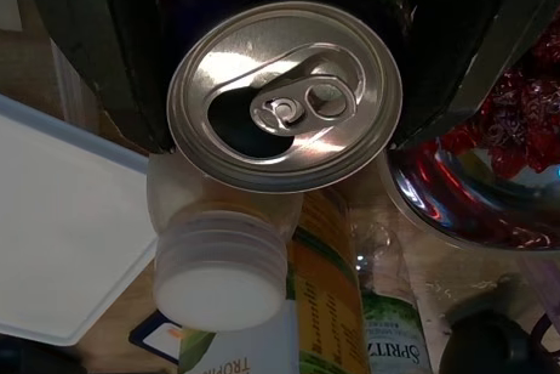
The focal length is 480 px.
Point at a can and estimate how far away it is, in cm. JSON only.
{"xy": [283, 1], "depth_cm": 7.3}
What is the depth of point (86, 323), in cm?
35.5
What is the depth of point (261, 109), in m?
0.088
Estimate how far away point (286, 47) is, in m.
0.079
